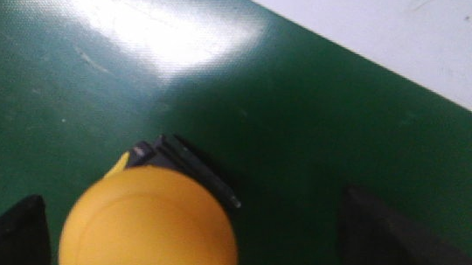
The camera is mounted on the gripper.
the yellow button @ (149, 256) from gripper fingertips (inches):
1.1
